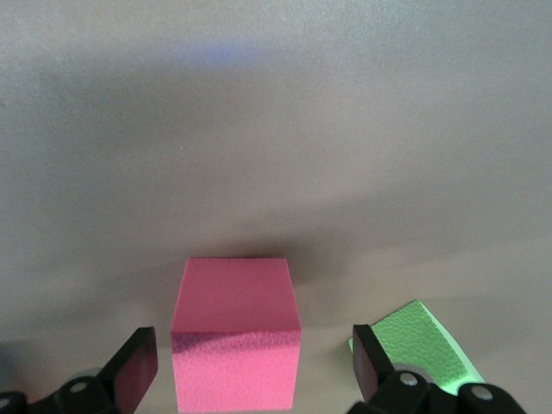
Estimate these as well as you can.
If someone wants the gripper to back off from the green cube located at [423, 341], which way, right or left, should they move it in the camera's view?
left
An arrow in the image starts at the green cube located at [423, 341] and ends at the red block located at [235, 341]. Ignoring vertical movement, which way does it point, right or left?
left
